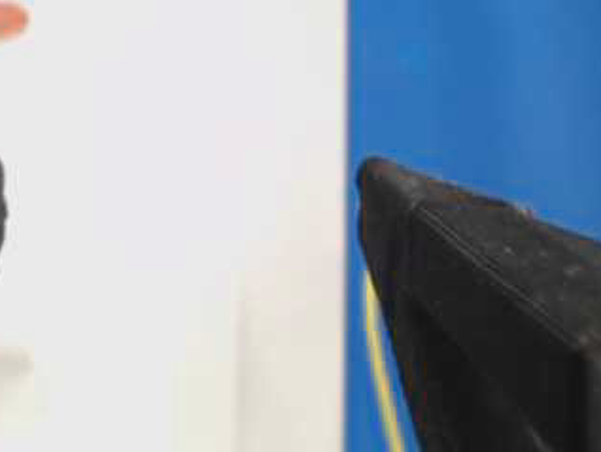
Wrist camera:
Give me the range from the camera to point [172, 362]. Measure in mm.
=> 360 millimetres, roughly.
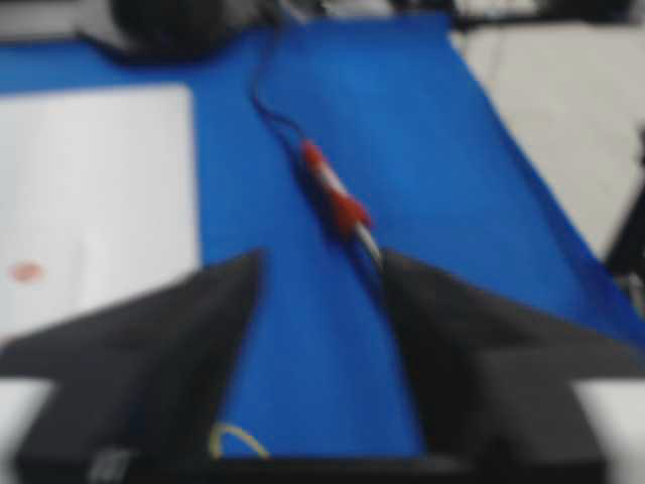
Give me the range from the camera to point [308, 384]. Measure in mm.
=> 402 millimetres, roughly.
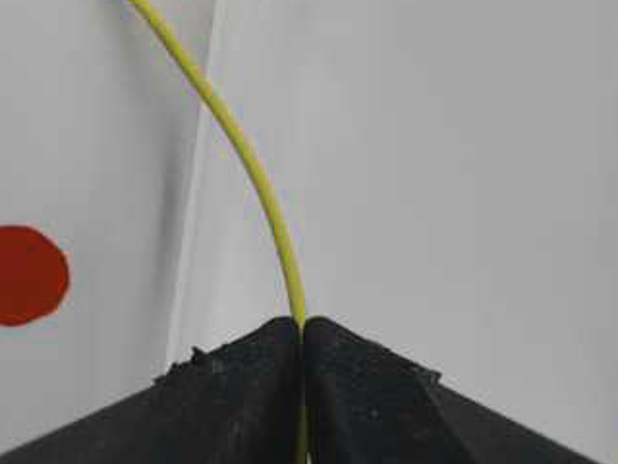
Give me the range from the camera to point [356, 261]. Measure in mm.
=> 220 millimetres, roughly.
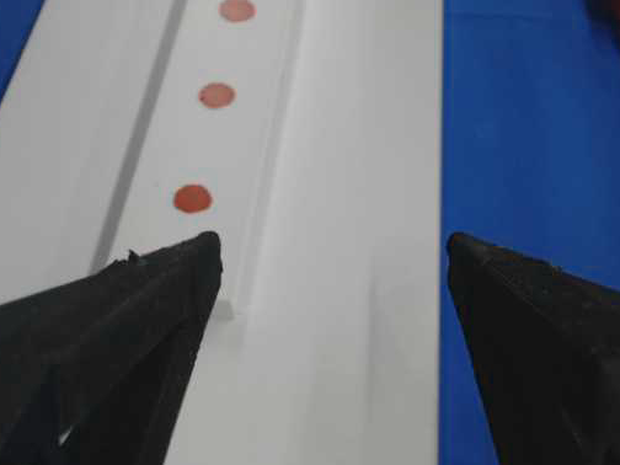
Give me the range from the camera to point [236, 26]. Measure in mm.
=> 415 millimetres, roughly.
